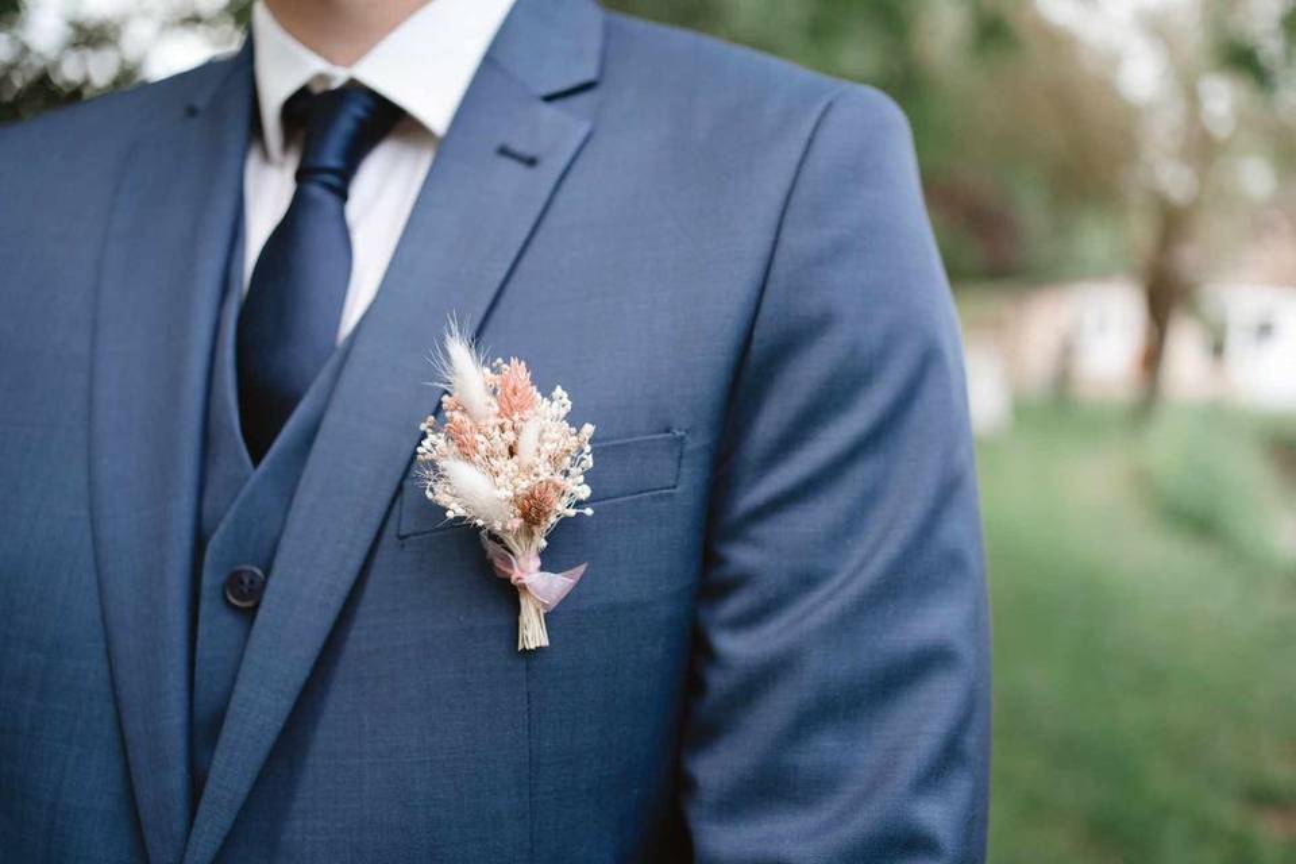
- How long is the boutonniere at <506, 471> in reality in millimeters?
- 117 millimetres
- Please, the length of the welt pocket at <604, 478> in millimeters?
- 106 millimetres
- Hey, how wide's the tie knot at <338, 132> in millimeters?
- 37 millimetres
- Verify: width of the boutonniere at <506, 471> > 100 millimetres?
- nope
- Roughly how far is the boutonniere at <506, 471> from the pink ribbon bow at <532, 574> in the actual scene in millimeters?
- 39 millimetres
